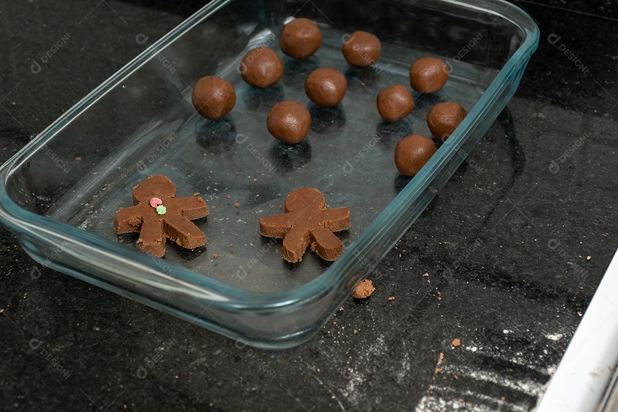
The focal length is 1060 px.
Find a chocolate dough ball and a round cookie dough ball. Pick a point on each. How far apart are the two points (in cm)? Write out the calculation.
Chocolate dough ball: at (288, 122), depth ≈ 75.3 cm
Round cookie dough ball: at (261, 67), depth ≈ 79.6 cm
Difference in the image plane ≈ 4.9 cm
Depth difference = 79.6 - 75.3 = 4.3 cm
Distance = √(difference in the image plane² + depth difference²) = √(4.9² + 4.3²) = 6.5 cm
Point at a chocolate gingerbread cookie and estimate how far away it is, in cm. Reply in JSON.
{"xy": [162, 217], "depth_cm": 69.8}
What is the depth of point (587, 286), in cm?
67.4
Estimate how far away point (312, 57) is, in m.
0.84
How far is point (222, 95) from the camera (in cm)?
77.3
